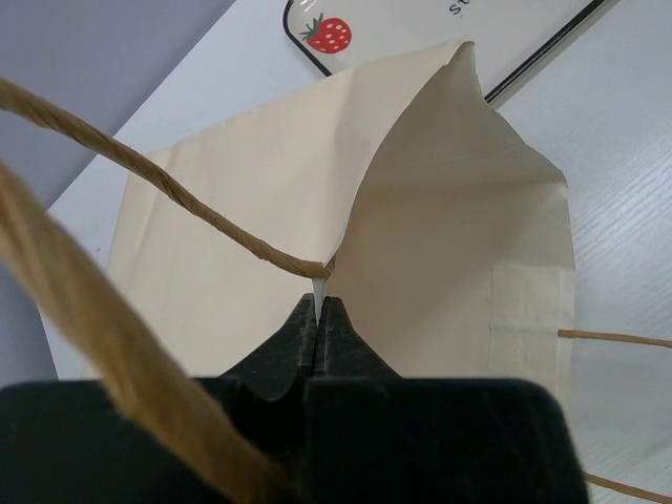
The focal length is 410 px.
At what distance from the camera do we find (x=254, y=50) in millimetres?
474

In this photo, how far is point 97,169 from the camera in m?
0.559

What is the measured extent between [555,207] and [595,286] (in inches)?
2.46

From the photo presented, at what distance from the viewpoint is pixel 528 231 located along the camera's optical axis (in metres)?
0.270

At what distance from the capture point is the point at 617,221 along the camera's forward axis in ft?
0.942

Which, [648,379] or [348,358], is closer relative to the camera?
[348,358]

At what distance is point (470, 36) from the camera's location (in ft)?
1.194

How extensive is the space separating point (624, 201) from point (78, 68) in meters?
0.575

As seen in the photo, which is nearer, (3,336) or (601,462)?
(601,462)

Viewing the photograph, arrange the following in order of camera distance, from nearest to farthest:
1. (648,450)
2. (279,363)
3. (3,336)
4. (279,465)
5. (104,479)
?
(104,479) → (279,465) → (279,363) → (648,450) → (3,336)

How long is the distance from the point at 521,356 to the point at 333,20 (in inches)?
14.81

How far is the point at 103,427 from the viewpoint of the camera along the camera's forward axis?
3.3 cm

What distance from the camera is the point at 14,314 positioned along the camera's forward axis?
1.844ft

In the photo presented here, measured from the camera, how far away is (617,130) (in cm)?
30.0

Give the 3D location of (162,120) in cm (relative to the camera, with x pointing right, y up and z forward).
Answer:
(-22.5, 17.5, 52.0)

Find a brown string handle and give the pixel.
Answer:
(189, 205)

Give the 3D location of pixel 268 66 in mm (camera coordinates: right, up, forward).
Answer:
(-80, 215, 460)

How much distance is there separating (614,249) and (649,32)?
0.555 feet
